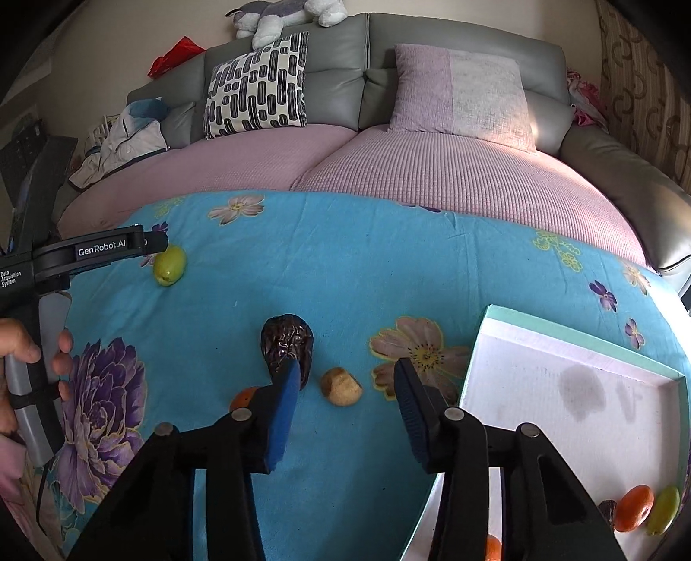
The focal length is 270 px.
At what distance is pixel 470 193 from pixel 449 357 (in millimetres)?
282

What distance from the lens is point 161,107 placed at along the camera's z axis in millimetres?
808

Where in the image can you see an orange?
[244, 398]

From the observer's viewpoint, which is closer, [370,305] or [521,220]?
[370,305]

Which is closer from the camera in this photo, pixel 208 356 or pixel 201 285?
pixel 208 356

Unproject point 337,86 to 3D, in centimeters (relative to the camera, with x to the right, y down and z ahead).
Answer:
(-2.2, -71.4, 69.2)

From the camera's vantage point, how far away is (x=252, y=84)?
604mm

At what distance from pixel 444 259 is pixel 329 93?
2.640ft

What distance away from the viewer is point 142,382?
17.1 centimetres

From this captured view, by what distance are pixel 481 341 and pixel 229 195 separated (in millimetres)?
400

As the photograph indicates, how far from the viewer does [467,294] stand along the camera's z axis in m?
0.218

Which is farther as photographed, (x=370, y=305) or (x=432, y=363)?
(x=370, y=305)

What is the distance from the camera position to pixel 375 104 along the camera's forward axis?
0.703 meters

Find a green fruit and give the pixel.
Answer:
[663, 509]

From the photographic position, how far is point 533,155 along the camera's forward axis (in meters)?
0.468

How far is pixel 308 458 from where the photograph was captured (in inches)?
5.50

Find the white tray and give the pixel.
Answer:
(575, 335)

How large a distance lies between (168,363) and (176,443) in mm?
162

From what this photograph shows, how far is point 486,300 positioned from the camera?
0.210 metres

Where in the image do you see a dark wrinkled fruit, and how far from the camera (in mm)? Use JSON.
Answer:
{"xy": [286, 348], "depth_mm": 170}

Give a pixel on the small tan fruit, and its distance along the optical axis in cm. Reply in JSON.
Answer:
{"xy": [341, 385], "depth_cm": 15.5}

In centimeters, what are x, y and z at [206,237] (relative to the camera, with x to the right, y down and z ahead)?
(-17.8, -7.6, 30.3)
